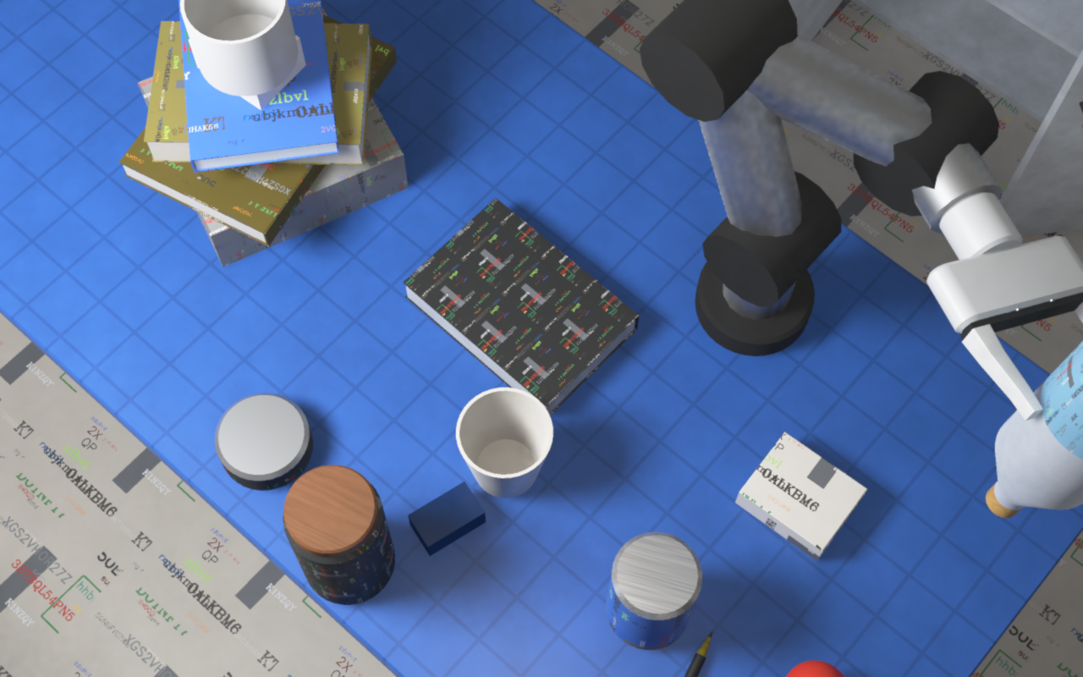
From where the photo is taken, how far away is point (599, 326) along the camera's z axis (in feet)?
4.659

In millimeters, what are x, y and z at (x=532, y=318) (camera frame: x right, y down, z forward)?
(-8, -19, 1423)

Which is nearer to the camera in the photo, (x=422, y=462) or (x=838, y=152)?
(x=422, y=462)

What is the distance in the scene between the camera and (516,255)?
1.451 meters

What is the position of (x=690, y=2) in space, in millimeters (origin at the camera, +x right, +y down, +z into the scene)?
(114, -255, 1157)

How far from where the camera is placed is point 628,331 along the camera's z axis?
4.727 feet

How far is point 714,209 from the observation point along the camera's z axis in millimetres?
1510

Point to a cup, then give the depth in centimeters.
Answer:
[504,440], 140.0 centimeters

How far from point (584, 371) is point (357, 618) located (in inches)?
11.99

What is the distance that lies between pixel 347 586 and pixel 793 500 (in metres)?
0.398

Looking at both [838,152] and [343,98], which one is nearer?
[343,98]

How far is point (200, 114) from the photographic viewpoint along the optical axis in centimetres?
138.1

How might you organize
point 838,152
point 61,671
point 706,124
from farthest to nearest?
point 838,152 → point 61,671 → point 706,124

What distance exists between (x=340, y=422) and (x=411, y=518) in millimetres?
128

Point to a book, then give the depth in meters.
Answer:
[520,305], 1.429 meters

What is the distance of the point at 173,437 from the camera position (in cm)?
140.3

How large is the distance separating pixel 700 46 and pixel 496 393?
368mm

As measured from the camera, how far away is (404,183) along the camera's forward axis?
1.505 metres

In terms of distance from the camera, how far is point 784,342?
142.4cm
